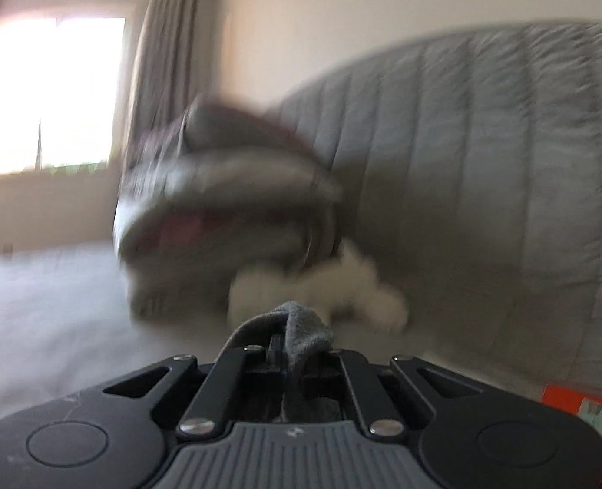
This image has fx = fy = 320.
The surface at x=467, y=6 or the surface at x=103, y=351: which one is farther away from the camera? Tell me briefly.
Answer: the surface at x=467, y=6
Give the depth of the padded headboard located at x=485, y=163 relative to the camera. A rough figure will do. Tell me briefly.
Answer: 489 mm.
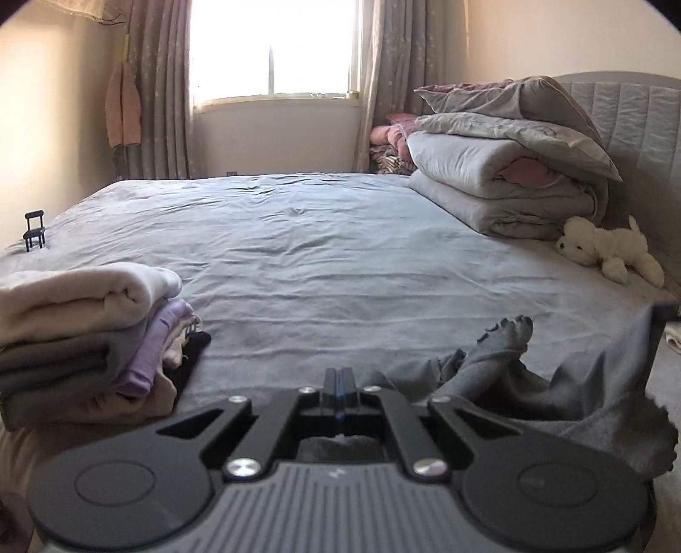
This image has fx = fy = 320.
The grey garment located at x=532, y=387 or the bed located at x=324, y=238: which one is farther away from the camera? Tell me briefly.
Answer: the bed
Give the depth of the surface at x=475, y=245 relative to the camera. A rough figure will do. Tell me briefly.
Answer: 613 mm.
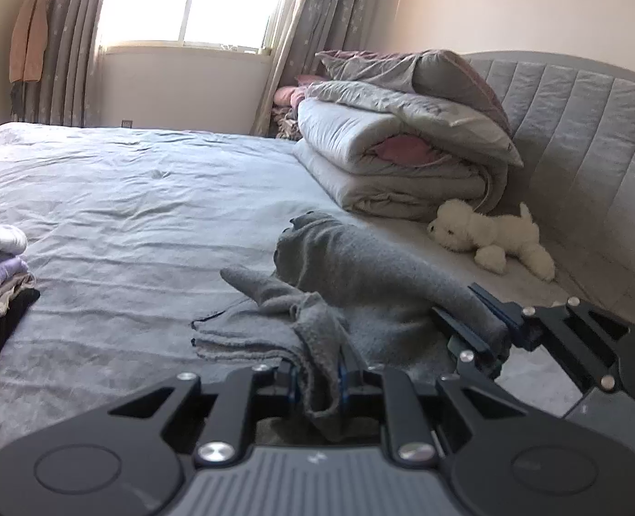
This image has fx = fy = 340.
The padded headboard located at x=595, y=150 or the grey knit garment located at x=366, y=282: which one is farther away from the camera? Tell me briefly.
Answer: the padded headboard
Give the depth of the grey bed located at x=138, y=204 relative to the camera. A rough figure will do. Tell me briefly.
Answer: 582 mm.
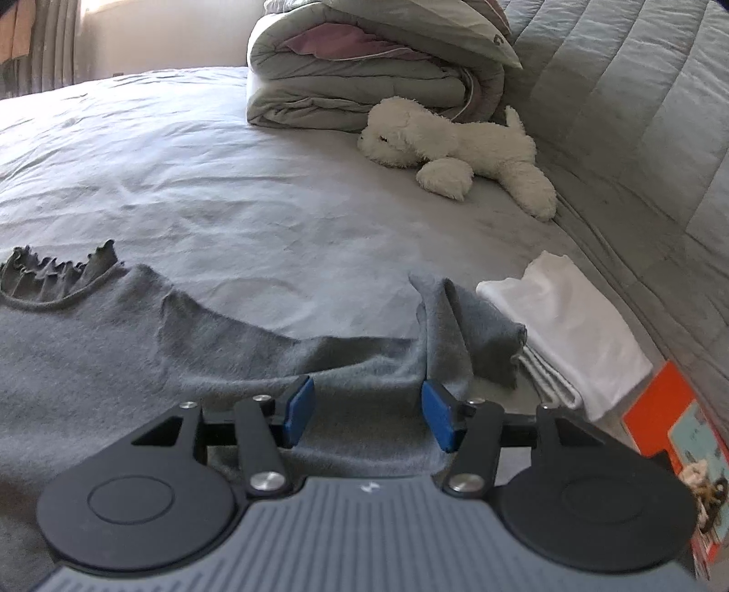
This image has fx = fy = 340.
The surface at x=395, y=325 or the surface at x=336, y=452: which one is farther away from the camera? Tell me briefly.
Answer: the surface at x=395, y=325
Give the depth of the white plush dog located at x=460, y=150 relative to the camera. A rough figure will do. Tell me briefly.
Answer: 434 mm.
